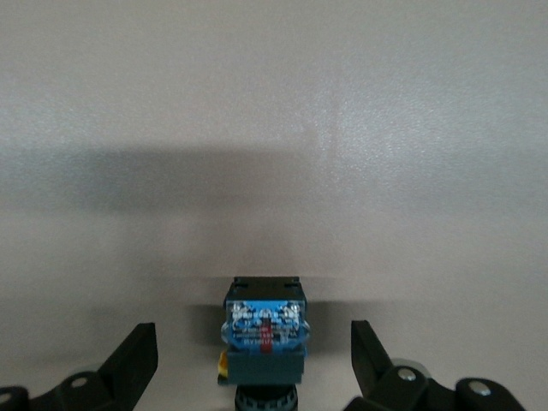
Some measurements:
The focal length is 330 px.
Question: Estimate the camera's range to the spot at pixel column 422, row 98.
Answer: I'd say 14.8 cm.

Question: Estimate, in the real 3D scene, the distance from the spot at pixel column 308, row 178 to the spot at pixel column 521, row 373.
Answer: Estimated: 15.0 cm.

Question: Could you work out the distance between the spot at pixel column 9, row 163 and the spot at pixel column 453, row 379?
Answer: Best guess: 24.1 cm.

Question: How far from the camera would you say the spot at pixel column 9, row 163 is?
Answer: Its depth is about 15.1 cm.

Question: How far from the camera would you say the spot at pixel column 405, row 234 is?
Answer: The depth is 15.8 cm.

